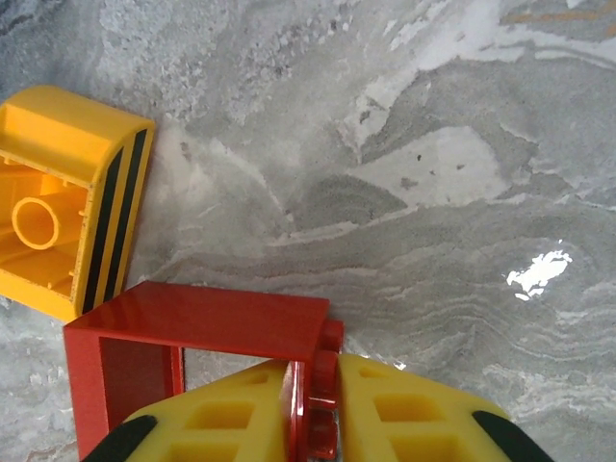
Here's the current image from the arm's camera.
Tell me the distance from the viewpoint to the worktop at (433, 144). Use inches.
~3.6 inches

How far off is the spot at (43, 362) from whoever took this picture in inches?
~5.1 inches

What distance separates the spot at (152, 391) from the camera in inches?
~4.2 inches

Which sits in front relative to the camera, the spot at (103, 324) or the spot at (355, 349)?
The spot at (103, 324)

Checking: how far is the spot at (541, 151) from my camera right now in inches?
~3.5 inches

In this picture, how far from the camera is the spot at (406, 314) in inches?
~4.0 inches

